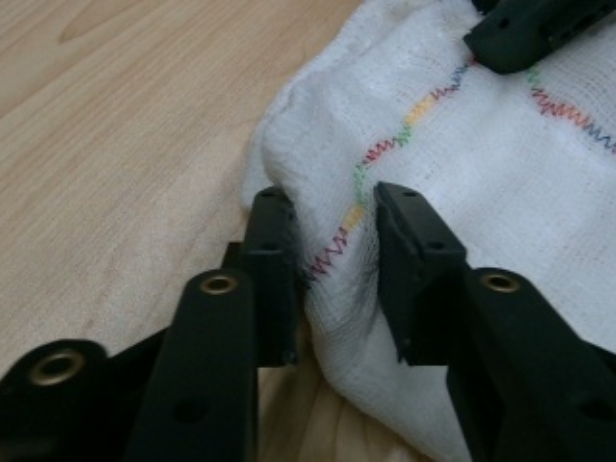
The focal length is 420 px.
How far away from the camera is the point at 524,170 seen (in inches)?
4.30

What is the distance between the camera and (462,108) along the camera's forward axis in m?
0.117

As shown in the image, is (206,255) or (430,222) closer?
(430,222)

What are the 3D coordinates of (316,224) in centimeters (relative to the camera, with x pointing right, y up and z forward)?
(0.2, 0.1, 8.7)

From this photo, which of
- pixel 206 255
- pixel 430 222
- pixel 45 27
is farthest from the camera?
pixel 45 27

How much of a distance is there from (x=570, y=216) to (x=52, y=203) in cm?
13.4

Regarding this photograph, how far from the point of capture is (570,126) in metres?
0.117

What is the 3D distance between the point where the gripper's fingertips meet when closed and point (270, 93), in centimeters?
5.5

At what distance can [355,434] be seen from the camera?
0.097 meters

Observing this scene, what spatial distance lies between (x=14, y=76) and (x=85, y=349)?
106 mm

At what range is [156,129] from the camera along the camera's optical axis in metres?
0.123

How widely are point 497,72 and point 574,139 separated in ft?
0.099

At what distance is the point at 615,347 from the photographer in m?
0.093

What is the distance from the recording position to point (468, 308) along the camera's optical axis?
0.068 metres

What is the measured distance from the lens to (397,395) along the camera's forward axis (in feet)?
0.279

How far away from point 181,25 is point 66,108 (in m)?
0.047

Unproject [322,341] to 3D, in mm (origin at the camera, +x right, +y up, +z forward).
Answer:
(3, -23, 87)

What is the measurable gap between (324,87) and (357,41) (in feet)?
0.117

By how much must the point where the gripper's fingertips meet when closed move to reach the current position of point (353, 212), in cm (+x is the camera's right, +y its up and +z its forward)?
(0.0, 0.6, -1.9)

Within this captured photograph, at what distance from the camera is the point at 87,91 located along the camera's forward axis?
0.125 metres

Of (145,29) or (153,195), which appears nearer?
(153,195)

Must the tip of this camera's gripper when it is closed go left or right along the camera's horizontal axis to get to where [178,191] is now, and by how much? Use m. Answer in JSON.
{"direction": "left", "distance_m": 0.046}

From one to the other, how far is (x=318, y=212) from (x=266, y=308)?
2.4cm

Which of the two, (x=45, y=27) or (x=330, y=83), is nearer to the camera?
(x=330, y=83)

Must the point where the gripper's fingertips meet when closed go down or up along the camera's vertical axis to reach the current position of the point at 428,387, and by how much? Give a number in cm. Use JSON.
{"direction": "down", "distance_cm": 3.0}

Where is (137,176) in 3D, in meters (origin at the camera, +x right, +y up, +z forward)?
(-0.047, 0.015, 0.116)

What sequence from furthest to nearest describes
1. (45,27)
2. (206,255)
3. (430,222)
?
(45,27) > (206,255) > (430,222)
